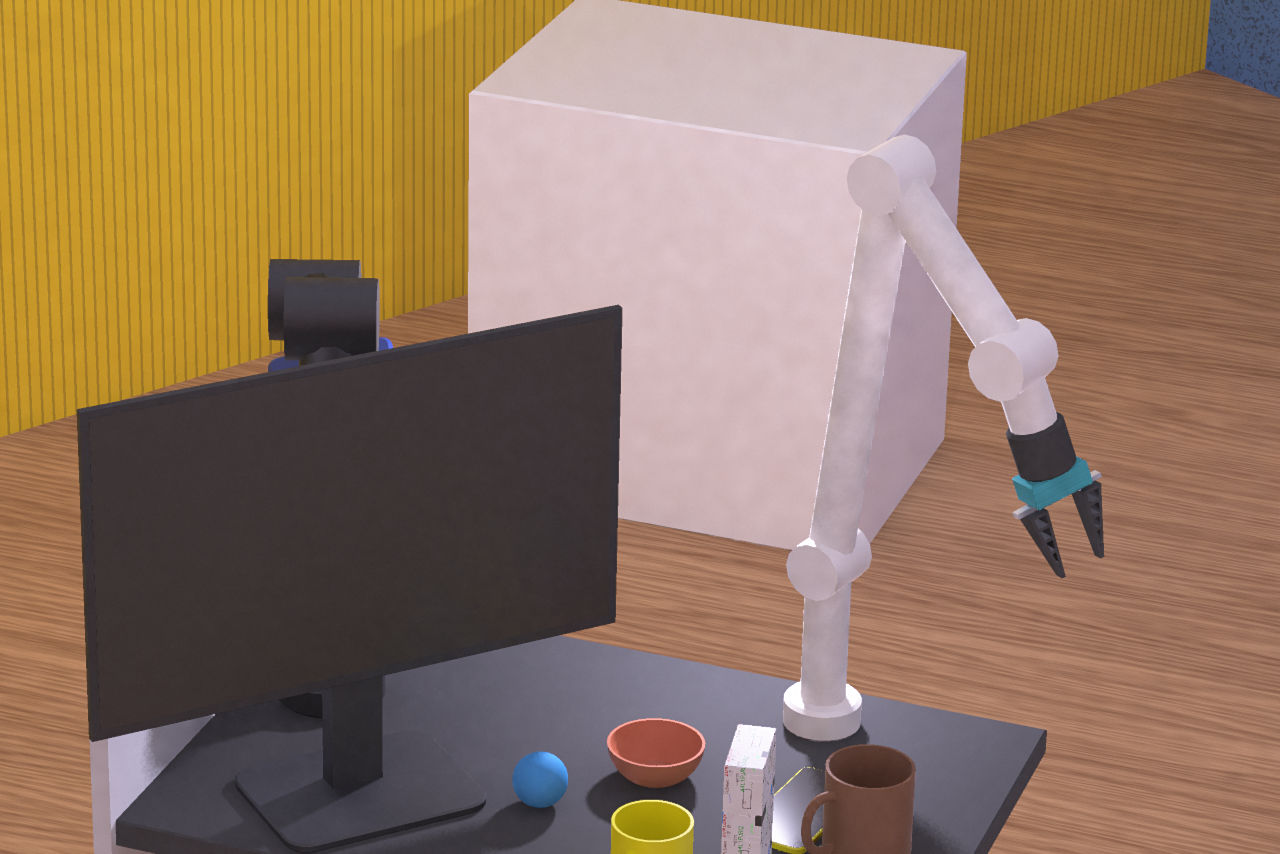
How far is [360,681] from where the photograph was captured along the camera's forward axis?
14.162 ft

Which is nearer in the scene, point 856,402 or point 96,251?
point 856,402

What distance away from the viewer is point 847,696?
450.0cm

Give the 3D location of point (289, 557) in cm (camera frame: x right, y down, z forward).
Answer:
(-34.2, 12.7, 420.5)

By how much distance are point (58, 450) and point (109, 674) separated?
8.875ft

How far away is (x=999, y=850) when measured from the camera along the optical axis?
18.982ft

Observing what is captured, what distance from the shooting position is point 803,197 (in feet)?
20.719

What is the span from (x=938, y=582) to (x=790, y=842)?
2.229 m

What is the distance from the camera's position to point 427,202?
7281mm

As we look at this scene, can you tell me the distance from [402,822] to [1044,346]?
31.38 inches

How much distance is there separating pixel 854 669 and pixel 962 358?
3.657 ft

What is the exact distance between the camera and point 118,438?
4.060 m

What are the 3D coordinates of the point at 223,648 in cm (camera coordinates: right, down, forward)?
(-40.7, 21.6, 421.0)

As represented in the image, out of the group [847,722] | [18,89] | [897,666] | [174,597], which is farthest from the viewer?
[18,89]

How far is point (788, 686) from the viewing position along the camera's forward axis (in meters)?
4.589

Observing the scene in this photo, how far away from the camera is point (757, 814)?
4093 millimetres

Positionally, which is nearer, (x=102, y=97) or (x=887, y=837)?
(x=887, y=837)
